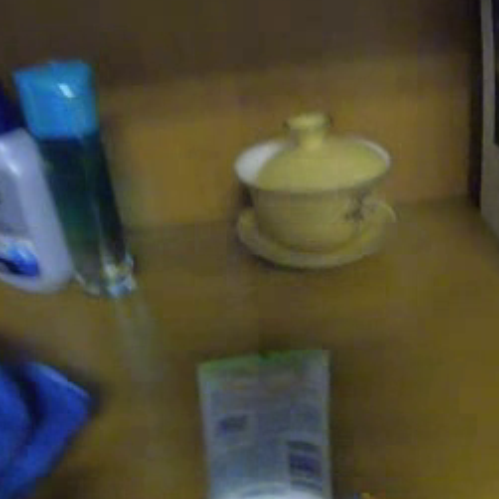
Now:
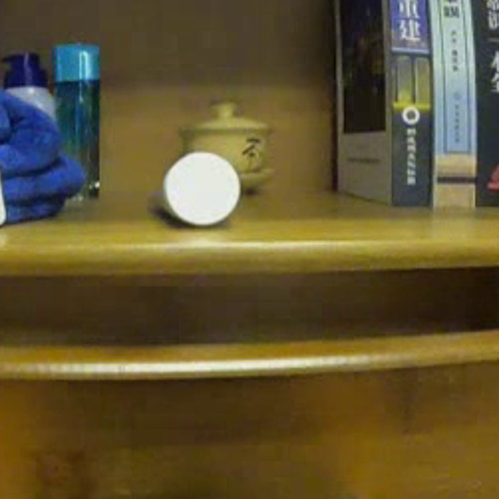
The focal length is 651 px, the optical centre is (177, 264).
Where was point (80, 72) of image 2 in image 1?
[65, 122]
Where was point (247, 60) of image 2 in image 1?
[336, 19]
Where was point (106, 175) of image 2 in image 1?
[153, 206]
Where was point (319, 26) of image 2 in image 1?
out of view
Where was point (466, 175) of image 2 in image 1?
out of view
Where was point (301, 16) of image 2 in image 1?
out of view
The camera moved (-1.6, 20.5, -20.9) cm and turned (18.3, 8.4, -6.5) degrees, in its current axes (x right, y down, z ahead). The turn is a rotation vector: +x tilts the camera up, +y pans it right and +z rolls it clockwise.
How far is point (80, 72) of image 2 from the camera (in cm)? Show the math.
Match in image 1: (65, 122)
Lens distortion: too large to triangulate
Estimated depth ≈ 55.1 cm
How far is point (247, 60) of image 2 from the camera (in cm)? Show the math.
Match in image 1: (336, 19)
Lens distortion: too large to triangulate
Estimated depth ≈ 65.0 cm
